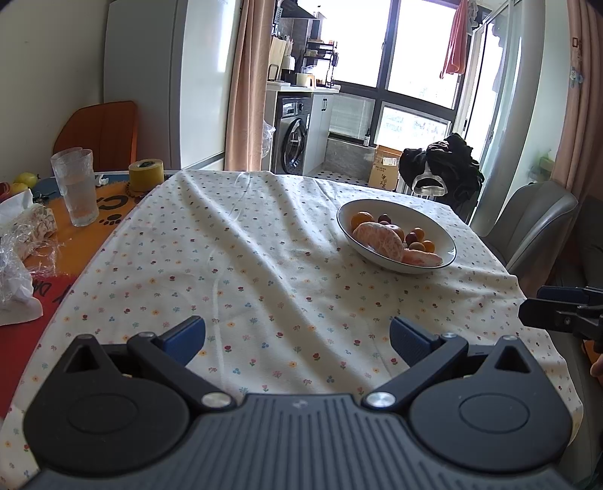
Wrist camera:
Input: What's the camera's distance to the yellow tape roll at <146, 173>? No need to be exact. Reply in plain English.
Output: That's 0.51 metres.
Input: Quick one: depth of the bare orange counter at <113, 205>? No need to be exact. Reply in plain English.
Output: 0.47 metres, roughly.
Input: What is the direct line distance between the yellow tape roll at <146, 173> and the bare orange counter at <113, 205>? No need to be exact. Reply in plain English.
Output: approx 0.10 metres
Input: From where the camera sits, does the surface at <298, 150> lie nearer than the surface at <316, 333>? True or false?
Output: false
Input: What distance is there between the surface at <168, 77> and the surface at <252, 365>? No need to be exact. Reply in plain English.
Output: roughly 1.07 metres
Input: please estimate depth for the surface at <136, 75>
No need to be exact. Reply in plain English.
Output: It's about 0.86 metres away.
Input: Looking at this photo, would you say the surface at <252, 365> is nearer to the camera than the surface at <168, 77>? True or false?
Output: true
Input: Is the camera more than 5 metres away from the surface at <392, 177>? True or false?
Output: false
